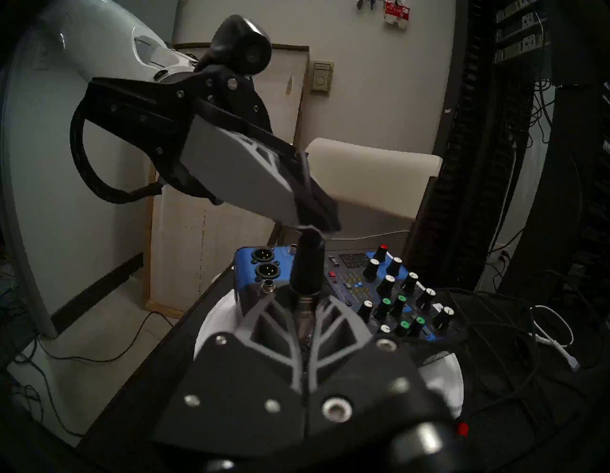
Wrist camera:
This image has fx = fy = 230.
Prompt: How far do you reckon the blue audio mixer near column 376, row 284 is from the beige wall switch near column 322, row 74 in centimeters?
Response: 99.7 cm.

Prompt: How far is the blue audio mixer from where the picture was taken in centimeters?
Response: 23.0 cm.

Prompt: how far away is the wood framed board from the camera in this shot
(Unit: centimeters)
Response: 101.8 cm.

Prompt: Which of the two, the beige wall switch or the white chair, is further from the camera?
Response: The beige wall switch.

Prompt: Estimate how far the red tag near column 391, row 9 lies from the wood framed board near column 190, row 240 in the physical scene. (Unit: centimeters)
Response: 131.7 cm.

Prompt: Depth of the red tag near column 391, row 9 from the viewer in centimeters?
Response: 77.4 cm.

